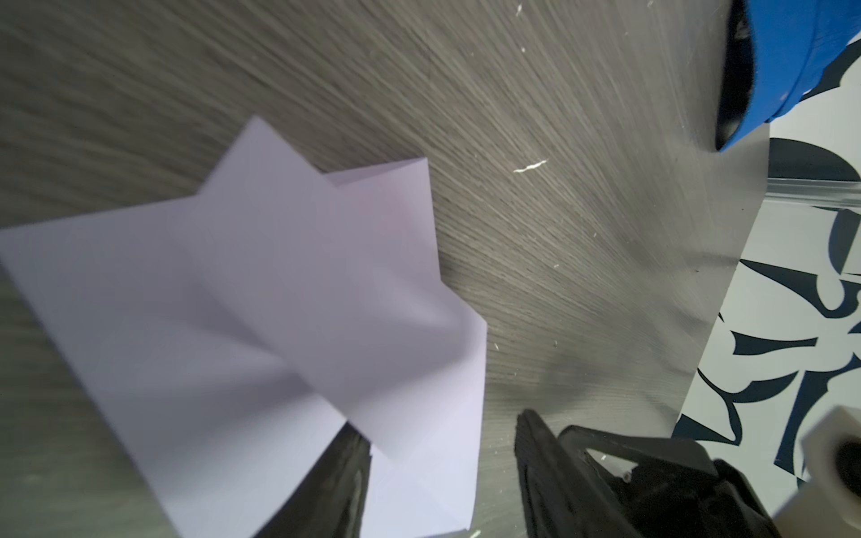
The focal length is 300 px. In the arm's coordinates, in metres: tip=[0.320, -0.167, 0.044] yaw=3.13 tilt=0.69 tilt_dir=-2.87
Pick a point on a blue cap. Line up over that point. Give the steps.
Blue cap: pixel (787, 38)
Going straight down, the gripper lands at: (387, 377)
Offset right in the image: about 0.357 m
Offset up in the image: about 0.169 m
Image right, in the arm's axes = (cos(yaw), sin(yaw)) = (cos(3.13), sin(3.13)) = (-1.000, 0.012)
Image up, in the arm's axes = (-sin(yaw), cos(yaw)) = (-0.012, -1.000)
Move = offset right * image right + offset up * image up = 0.357 * (-1.000, 0.012) + 0.169 * (-0.012, -1.000) = (-0.359, -0.165) m
Target = tip + move = (0.320, -0.167) + (-0.359, -0.165) = (-0.039, -0.332) m
Distance to move = sqrt((-0.359)^2 + (-0.165)^2) = 0.395 m
Lined up before moving (within 0.02 m)? 0.395 >= 0.02, so no
